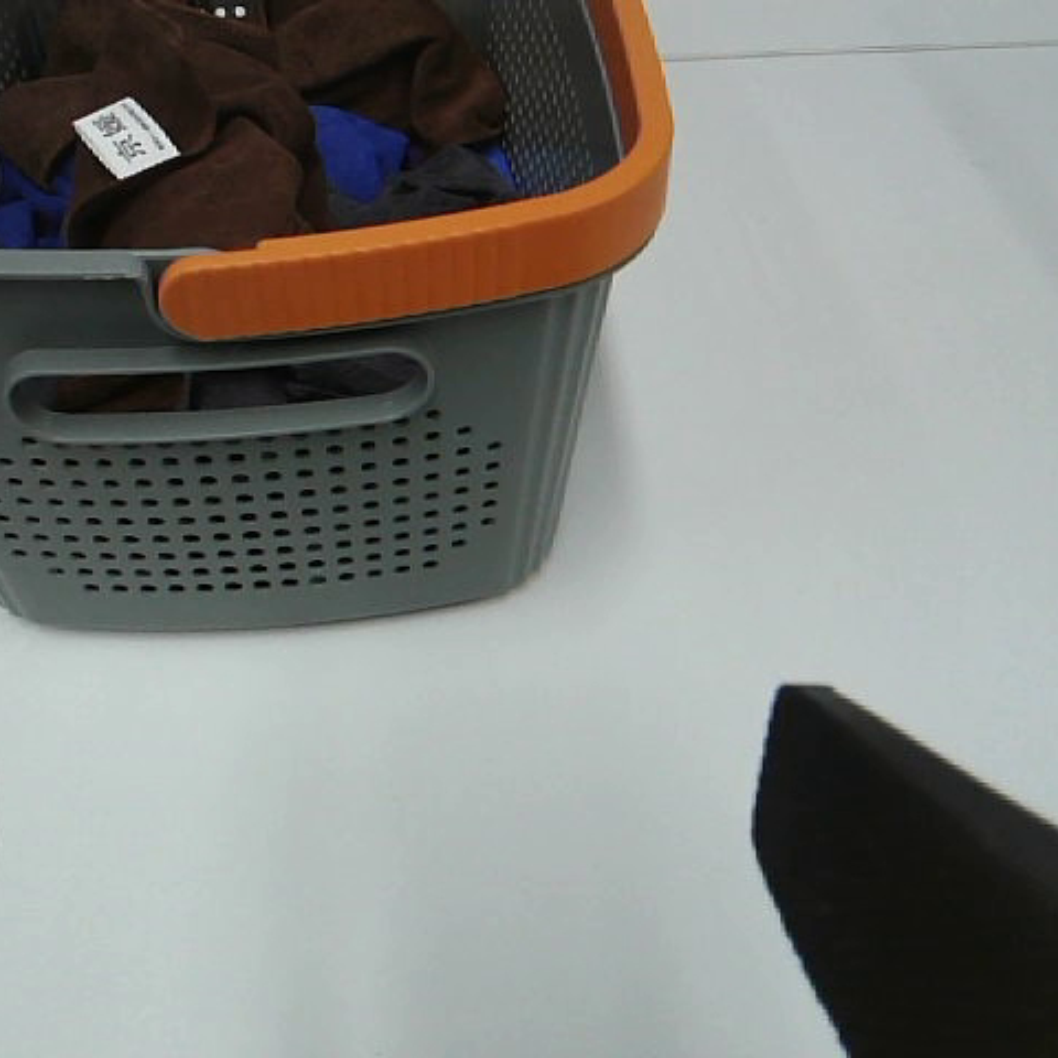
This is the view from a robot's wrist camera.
### If this photo were rotated 180 degrees, would the dark brown towel seen at 223,122 end up right of centre?
(1) no
(2) yes
(2) yes

### Suppose another picture is butted against this photo's left edge. Is the dark brown towel seen at 223,122 nearer that shared border than the opposite edge?
(1) no
(2) yes
(2) yes

